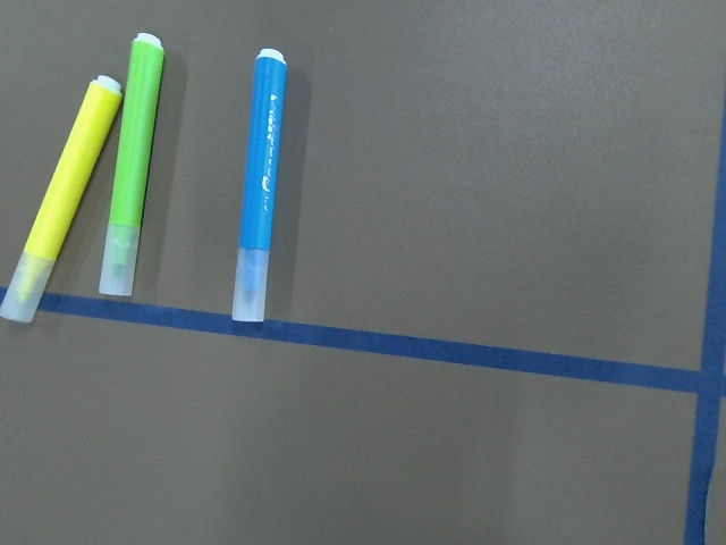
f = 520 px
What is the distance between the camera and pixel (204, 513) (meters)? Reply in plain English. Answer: 0.261 m or so.
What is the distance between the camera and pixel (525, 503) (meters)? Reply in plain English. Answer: 0.242 m or so.
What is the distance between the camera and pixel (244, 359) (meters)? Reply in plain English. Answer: 0.262 m or so.
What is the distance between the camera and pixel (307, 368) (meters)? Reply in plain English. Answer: 0.258 m or so.
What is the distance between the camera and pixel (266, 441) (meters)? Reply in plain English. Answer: 0.259 m or so.
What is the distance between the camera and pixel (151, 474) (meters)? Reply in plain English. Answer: 0.265 m or so.
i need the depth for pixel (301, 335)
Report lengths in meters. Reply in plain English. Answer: It's roughly 0.259 m from the lens.
